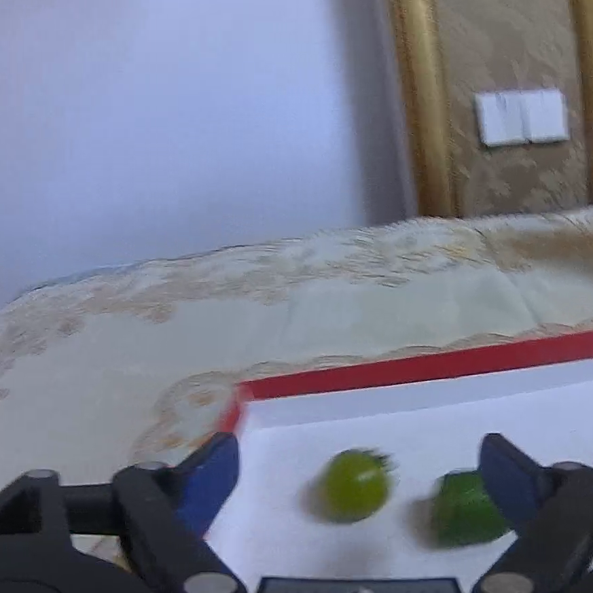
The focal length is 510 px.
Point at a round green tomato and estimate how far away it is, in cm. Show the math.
Position in the image: (354, 485)
Opposite edges: (320, 486), (390, 486)
Span in the image = 390 - 320 = 70 px
Real span ≈ 3.3 cm
Distance = focal length * real span / span in the image = 510 * 3.3 / 70 = 24.0 cm
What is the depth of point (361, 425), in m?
0.299
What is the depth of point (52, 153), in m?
0.798
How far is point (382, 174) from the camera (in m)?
0.924
